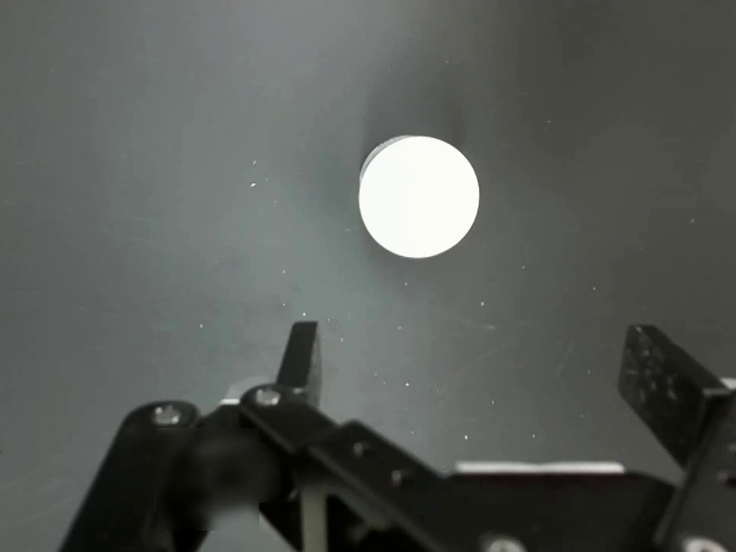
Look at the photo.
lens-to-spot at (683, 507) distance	7.8 cm.
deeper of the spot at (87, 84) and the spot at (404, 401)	The spot at (404, 401).
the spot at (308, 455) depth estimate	9.2 cm.
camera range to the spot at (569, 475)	9.5 cm.
